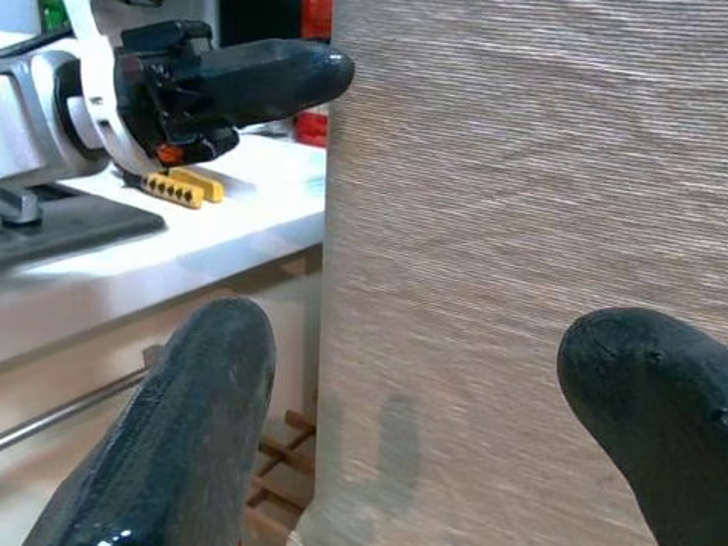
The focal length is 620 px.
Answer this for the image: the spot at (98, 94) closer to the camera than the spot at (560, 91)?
No.
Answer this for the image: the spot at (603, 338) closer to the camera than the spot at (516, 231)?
Yes.
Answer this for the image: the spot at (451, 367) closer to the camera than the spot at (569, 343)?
No.
